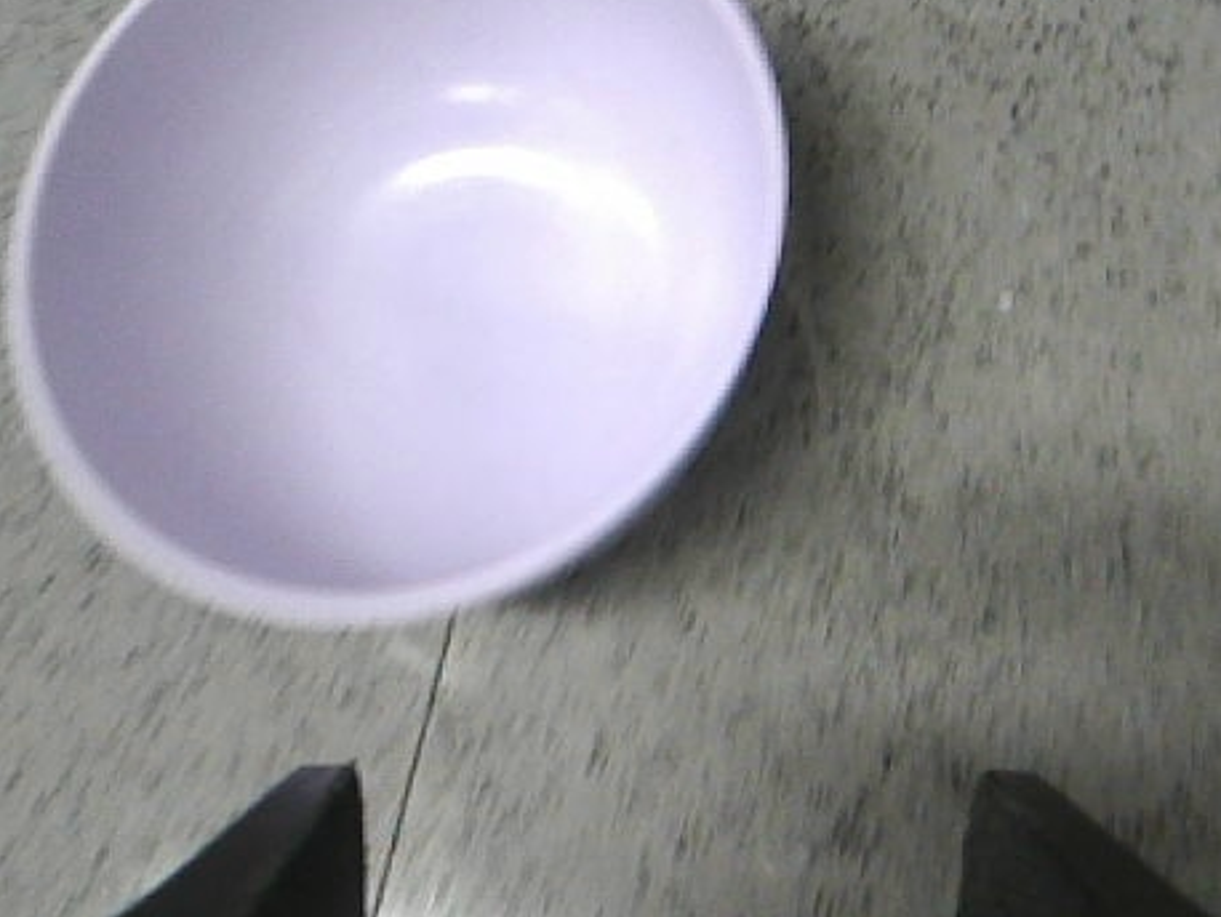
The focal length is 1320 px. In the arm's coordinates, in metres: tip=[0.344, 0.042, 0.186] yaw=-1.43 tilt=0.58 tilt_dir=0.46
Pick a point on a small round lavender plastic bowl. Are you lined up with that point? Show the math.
Small round lavender plastic bowl: pixel (398, 233)
Where the gripper would land: (797, 824)
Error right in the picture ≈ -0.082 m
Error up in the picture ≈ 0.118 m
Picture right, in the arm's axes = (cos(yaw), sin(yaw)) = (cos(-1.43), sin(-1.43)) = (0.140, -0.990)
Picture up, in the arm's axes = (-sin(yaw), cos(yaw)) = (0.990, 0.140)
Move = error right × picture right + error up × picture up = -0.082 × (0.140, -0.990) + 0.118 × (0.990, 0.140) = (0.105, 0.098) m
Target = tip + move = (0.344, 0.042) + (0.105, 0.098) = (0.449, 0.140) m
Distance to move = √(0.105² + 0.098²) = 0.144 m
Lined up (within 0.02 m)? 0.144 ≥ 0.02, so no
